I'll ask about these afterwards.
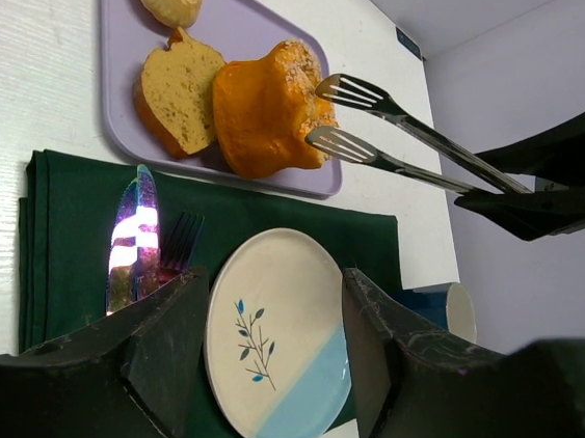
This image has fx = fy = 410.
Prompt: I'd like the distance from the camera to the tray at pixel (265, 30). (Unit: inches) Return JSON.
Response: {"value_in": 19.4}

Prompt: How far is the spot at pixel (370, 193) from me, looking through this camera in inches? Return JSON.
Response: {"value_in": 23.7}

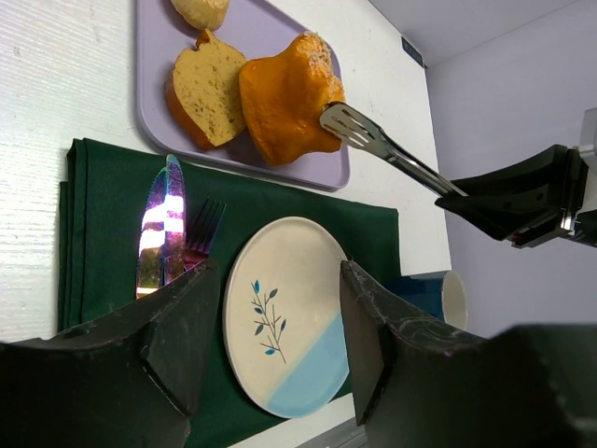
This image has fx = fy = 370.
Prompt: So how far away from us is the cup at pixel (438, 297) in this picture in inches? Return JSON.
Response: {"value_in": 17.1}

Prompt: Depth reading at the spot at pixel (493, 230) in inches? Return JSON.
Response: {"value_in": 15.1}

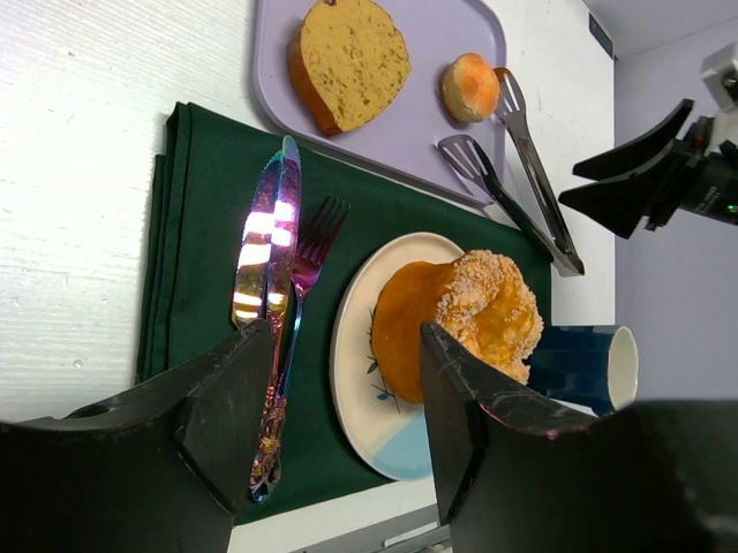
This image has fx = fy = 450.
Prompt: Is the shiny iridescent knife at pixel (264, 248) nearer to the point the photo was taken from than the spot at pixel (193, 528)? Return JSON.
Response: {"value": false}

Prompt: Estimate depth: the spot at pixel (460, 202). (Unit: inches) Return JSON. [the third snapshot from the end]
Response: {"value_in": 15.0}

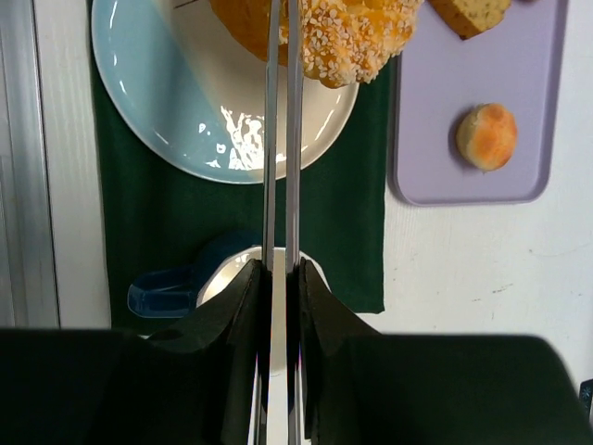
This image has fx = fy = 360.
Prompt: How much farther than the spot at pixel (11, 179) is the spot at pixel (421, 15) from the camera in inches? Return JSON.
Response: {"value_in": 3.6}

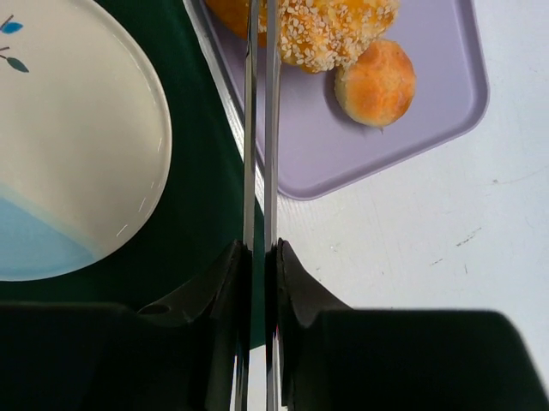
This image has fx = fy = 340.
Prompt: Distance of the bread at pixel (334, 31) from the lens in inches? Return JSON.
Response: {"value_in": 7.6}

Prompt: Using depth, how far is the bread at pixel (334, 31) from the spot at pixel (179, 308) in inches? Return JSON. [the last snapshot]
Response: {"value_in": 7.2}

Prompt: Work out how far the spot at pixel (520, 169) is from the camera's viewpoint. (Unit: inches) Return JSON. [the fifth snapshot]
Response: {"value_in": 13.6}

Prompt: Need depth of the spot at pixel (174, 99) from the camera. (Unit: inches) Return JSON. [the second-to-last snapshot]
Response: {"value_in": 10.9}

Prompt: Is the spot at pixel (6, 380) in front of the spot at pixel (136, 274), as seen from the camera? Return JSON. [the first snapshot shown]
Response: {"value": true}

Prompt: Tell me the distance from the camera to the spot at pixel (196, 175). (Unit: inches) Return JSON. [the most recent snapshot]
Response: {"value_in": 10.3}

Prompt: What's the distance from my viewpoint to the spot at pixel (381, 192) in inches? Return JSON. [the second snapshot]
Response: {"value_in": 24.0}

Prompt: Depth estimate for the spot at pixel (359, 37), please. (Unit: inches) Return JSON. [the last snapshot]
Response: {"value_in": 7.9}

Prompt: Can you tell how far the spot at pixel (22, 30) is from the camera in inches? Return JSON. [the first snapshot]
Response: {"value_in": 11.3}

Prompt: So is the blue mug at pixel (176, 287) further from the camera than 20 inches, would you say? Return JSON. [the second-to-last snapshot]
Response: {"value": false}

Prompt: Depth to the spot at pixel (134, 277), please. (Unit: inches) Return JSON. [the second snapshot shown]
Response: {"value_in": 11.0}

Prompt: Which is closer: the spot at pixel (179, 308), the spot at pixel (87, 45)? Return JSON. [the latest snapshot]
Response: {"value": "spot at pixel (179, 308)"}

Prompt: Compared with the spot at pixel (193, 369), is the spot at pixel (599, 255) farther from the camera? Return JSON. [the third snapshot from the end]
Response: {"value": true}

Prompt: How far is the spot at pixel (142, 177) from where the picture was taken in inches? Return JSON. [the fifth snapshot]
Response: {"value_in": 9.9}

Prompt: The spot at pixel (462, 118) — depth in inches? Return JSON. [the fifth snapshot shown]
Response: {"value_in": 12.4}

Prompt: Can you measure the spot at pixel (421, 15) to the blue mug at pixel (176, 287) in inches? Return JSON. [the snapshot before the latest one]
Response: {"value_in": 13.4}

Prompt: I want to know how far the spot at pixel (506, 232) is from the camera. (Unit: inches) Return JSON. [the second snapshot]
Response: {"value_in": 14.7}

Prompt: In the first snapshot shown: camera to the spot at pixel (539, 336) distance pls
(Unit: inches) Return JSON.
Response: {"value_in": 29.6}

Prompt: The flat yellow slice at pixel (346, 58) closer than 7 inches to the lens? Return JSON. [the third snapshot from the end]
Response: {"value": false}

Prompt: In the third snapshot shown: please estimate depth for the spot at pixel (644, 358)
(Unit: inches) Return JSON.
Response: {"value_in": 30.1}

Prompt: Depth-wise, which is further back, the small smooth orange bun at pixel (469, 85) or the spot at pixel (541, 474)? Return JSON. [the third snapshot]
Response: {"value": "small smooth orange bun at pixel (469, 85)"}

